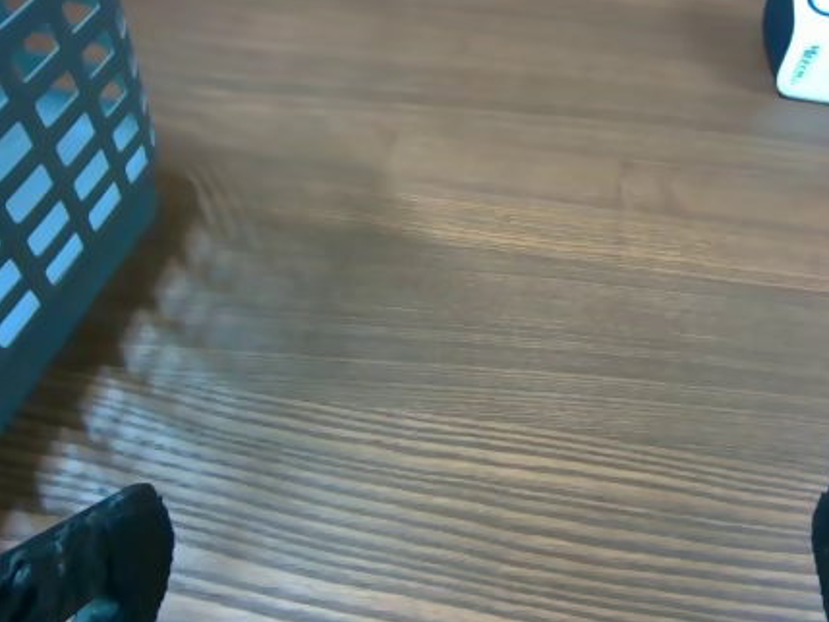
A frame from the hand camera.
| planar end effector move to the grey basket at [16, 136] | left 19 centimeters; up 2 centimeters |
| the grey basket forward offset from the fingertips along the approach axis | 18 centimeters |
